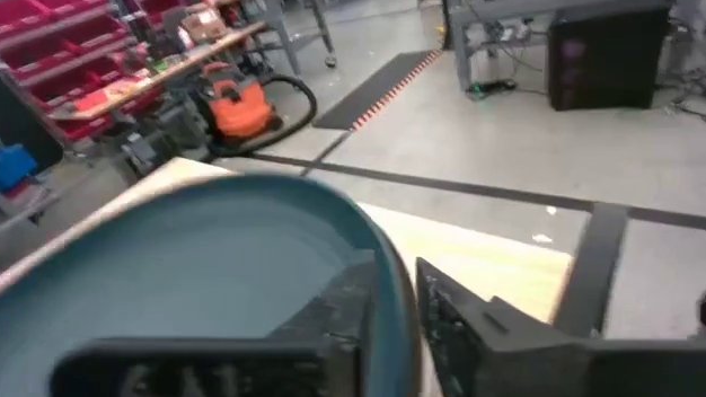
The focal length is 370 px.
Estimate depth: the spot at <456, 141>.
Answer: 7.0 ft.
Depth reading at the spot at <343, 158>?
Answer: 7.7 ft.
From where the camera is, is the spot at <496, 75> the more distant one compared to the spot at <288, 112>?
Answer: No.
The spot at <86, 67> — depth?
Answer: 10.1 ft.
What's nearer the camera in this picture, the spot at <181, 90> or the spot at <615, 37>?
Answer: The spot at <615, 37>.
